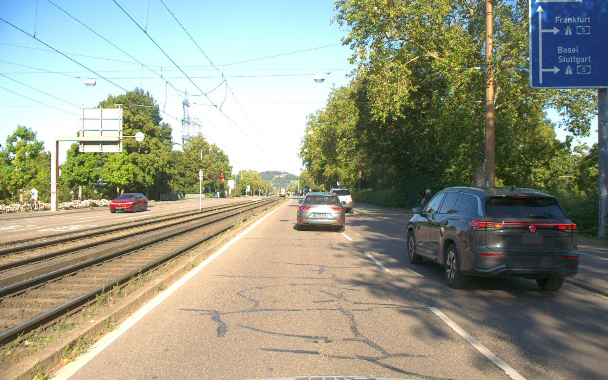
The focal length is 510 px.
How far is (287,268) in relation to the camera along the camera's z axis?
33.6 ft

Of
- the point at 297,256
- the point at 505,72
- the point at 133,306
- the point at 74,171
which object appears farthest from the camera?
the point at 74,171

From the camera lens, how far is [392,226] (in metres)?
23.7

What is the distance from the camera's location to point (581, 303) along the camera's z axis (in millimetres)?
7490

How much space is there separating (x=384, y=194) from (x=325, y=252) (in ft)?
126

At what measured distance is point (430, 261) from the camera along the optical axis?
10294 millimetres

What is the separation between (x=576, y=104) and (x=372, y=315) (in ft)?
83.0

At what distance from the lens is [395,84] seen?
2769cm

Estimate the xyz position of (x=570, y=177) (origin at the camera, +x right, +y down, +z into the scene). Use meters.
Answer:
(15.15, -0.51, 29.64)

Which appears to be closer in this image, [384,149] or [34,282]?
[34,282]

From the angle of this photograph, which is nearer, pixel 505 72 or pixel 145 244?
pixel 145 244

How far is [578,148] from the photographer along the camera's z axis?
29.9 metres

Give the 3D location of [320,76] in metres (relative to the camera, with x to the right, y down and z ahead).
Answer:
(0.76, -6.84, 33.20)

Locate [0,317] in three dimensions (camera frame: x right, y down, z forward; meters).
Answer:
(-4.33, 1.75, 7.18)

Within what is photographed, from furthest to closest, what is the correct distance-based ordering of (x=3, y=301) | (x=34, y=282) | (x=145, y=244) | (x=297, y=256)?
(x=145, y=244), (x=297, y=256), (x=34, y=282), (x=3, y=301)

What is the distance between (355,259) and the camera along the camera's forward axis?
1171 centimetres

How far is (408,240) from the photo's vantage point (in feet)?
55.2

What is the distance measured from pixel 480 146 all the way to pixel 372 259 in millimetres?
18456

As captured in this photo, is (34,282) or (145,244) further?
(145,244)

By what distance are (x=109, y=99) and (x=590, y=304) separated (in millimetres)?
76952

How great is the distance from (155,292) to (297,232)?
11.9 meters

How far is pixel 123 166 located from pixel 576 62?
5878cm

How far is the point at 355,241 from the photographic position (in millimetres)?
16024
